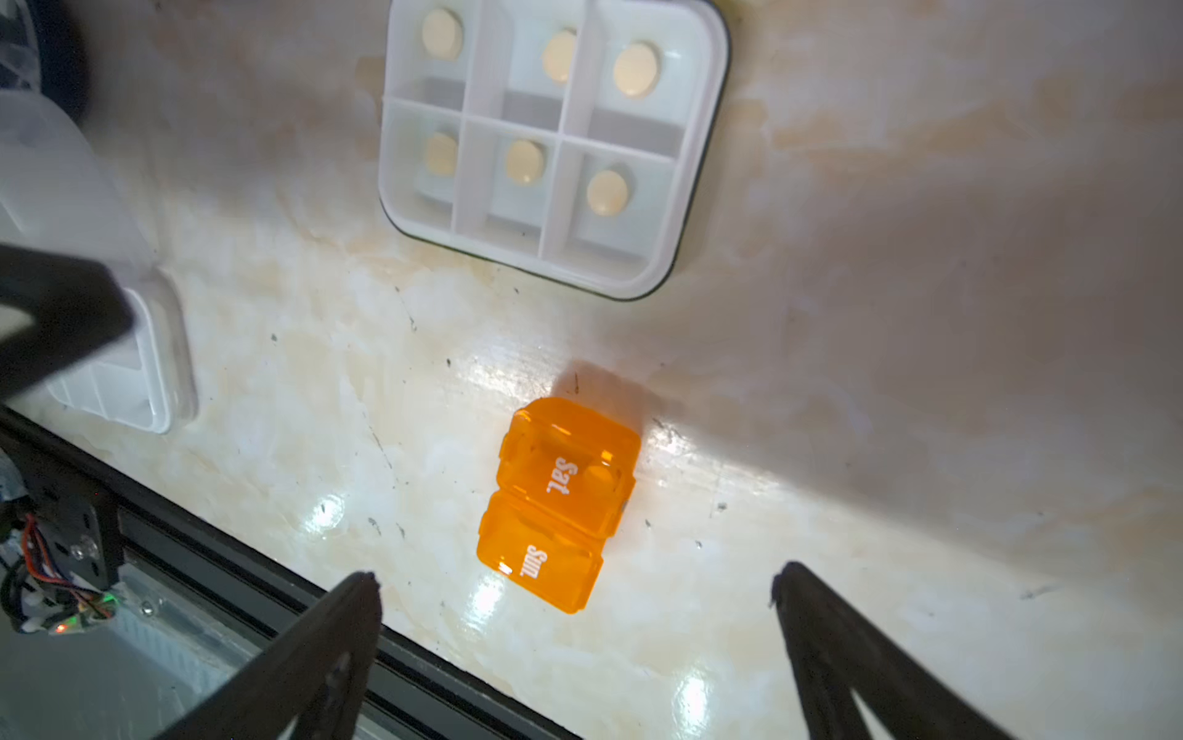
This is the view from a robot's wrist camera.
Query: how wide the orange pillbox is?
Result: 4.1 centimetres.
Query: Determine the length of the orange pillbox.
Result: 5.9 centimetres.
Query: i need the depth for the desk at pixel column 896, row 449
Result: 11.6 centimetres.
